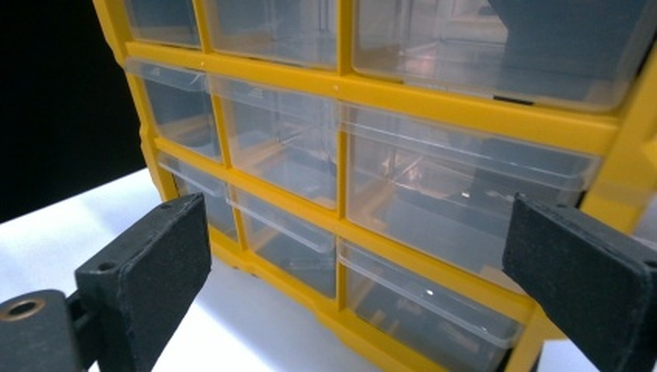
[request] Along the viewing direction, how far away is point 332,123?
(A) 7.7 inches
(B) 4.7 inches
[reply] A
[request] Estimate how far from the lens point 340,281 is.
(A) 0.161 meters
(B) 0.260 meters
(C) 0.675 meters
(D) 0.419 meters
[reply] B
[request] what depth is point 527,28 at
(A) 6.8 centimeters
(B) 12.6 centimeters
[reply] B
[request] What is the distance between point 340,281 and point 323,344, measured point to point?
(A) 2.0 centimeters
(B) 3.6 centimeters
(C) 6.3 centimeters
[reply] C
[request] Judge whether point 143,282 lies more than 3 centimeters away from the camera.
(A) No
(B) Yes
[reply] B
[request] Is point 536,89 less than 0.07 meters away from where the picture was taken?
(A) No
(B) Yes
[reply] A
